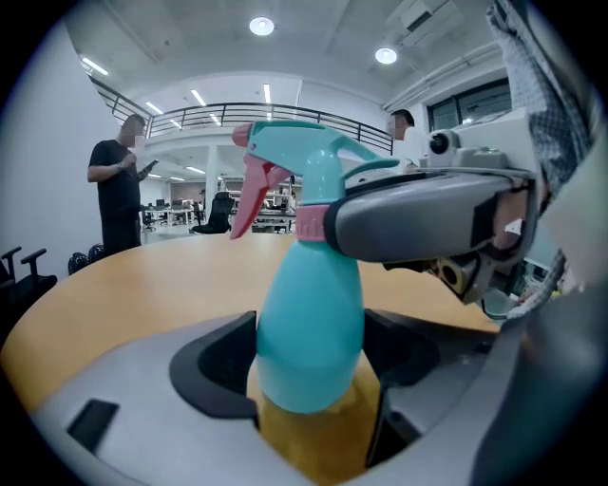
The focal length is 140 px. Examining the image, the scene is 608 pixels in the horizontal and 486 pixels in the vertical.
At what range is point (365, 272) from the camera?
33.8 centimetres

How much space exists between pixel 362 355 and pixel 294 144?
0.202 metres

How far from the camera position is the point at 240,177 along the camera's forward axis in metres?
4.303

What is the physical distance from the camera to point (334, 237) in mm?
60

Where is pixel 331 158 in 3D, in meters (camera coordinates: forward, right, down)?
(0.073, 0.014, -0.048)

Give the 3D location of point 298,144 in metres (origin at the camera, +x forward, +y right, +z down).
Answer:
(0.087, -0.005, -0.067)

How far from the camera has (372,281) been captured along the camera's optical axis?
0.296m

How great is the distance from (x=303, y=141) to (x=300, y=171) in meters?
0.021

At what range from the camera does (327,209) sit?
6.5 centimetres

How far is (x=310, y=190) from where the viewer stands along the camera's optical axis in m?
0.073

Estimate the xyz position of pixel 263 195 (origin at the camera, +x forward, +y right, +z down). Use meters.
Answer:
(0.121, -0.037, -0.043)

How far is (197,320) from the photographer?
0.145m

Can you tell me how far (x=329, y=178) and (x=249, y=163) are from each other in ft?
0.277

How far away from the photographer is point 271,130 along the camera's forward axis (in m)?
0.098

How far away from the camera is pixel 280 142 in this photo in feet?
0.311
